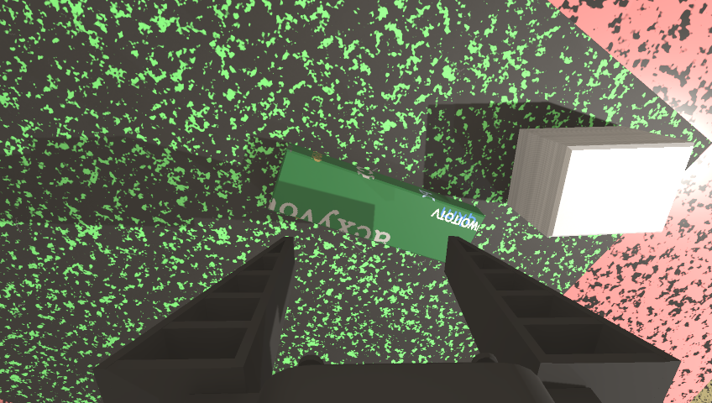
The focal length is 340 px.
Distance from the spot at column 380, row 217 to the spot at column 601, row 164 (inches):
3.6
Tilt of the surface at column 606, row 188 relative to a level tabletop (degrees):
0
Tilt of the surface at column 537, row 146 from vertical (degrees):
0
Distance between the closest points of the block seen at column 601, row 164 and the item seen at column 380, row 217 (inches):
0.6
